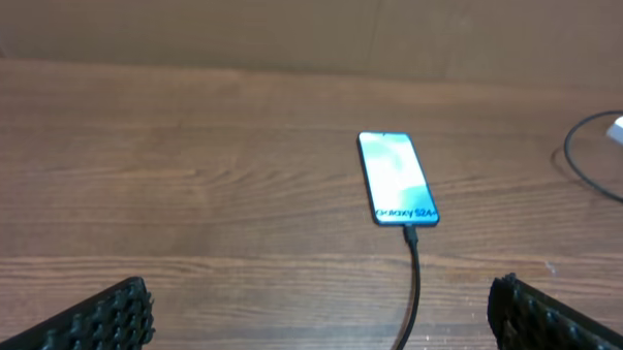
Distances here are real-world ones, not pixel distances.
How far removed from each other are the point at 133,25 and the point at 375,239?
1.688ft

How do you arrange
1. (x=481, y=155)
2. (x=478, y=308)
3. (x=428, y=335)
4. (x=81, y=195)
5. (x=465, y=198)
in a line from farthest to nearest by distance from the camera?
(x=481, y=155), (x=465, y=198), (x=81, y=195), (x=478, y=308), (x=428, y=335)

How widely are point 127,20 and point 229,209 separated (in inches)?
15.56

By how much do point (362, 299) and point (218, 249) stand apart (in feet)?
0.490

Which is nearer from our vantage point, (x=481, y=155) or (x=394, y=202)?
(x=394, y=202)

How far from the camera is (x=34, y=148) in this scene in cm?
41.9

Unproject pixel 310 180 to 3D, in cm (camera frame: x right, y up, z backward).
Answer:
(-0.1, -0.7, -41.6)

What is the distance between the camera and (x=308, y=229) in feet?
1.193

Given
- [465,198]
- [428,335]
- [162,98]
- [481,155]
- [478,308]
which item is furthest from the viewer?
[162,98]

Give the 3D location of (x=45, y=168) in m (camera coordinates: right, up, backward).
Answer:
(-0.315, 0.007, -0.396)

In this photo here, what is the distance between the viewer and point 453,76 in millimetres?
632

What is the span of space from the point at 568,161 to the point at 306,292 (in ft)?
1.386

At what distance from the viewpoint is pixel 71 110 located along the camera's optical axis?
47.7 centimetres

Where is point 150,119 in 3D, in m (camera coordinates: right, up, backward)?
(-0.229, 0.079, -0.477)

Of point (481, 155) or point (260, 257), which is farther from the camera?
point (481, 155)

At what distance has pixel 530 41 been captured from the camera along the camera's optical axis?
588 millimetres

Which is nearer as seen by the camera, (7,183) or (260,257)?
(260,257)

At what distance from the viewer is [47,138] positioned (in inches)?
17.03

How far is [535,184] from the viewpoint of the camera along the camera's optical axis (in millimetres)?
444

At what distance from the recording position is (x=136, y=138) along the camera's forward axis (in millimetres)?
446

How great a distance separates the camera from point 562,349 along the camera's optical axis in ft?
0.208

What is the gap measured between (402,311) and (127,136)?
0.398 metres

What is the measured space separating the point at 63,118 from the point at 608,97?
36.59 inches
